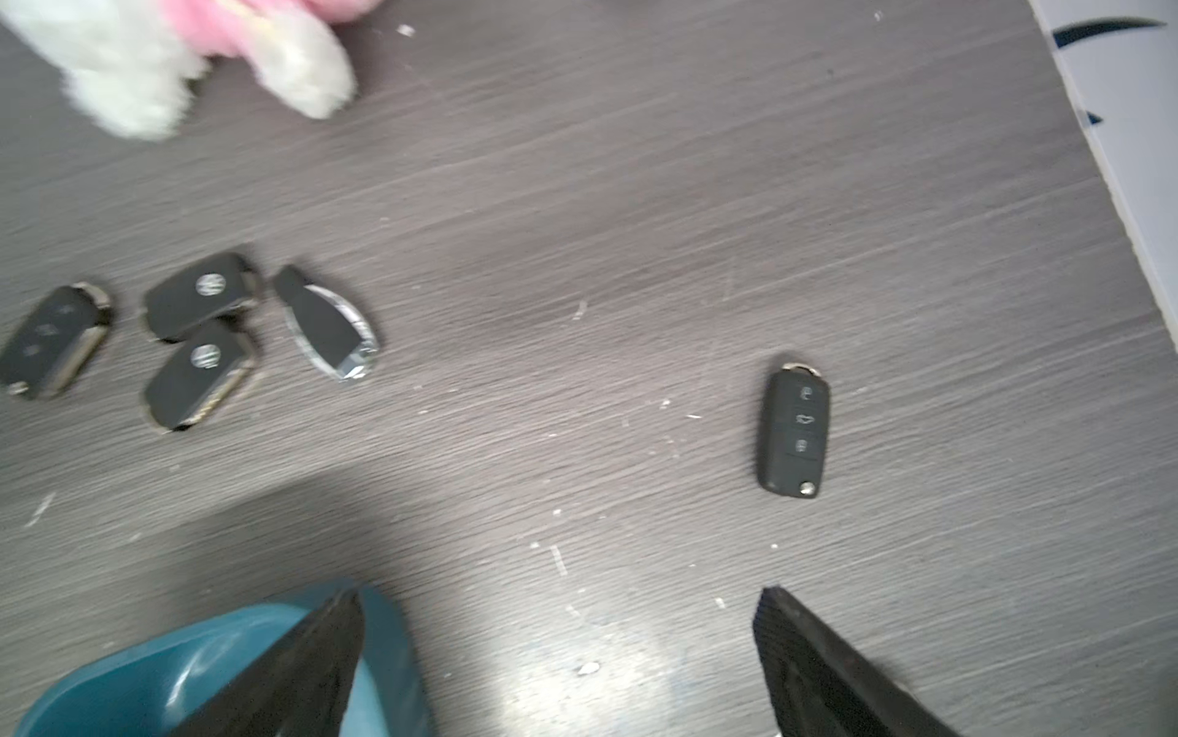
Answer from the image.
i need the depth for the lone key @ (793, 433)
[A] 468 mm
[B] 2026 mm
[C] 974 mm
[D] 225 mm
D
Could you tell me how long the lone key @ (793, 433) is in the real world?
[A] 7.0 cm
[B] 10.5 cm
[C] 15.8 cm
A
